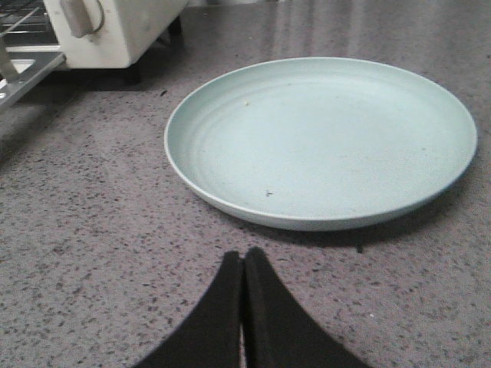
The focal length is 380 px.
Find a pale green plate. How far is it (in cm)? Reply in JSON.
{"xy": [305, 143], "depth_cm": 27.5}
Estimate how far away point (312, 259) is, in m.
0.198
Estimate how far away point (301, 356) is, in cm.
6.3
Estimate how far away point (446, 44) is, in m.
0.408
